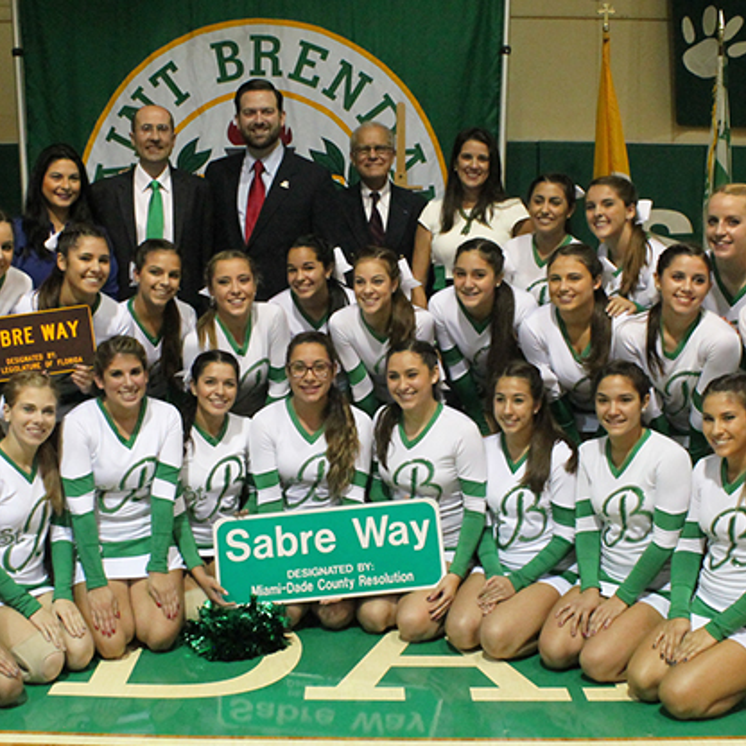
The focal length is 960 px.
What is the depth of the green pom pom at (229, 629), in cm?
330.1
